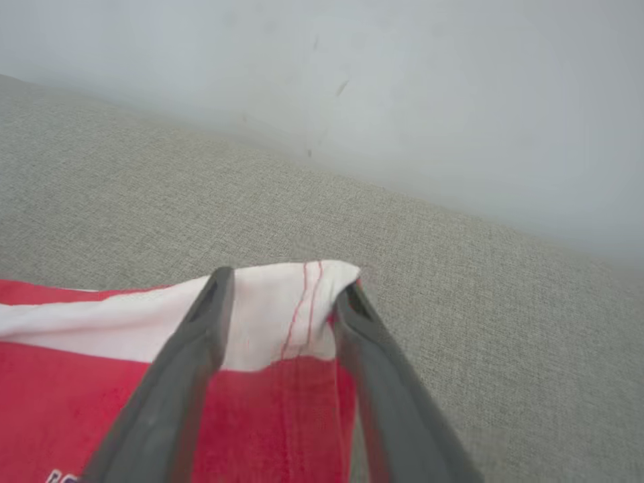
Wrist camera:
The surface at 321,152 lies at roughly 39.7 centimetres from the camera.
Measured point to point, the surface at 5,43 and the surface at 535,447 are 77.0 centimetres apart.
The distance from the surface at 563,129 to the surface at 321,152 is 22.8 centimetres.
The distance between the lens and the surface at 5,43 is 46.3 centimetres.
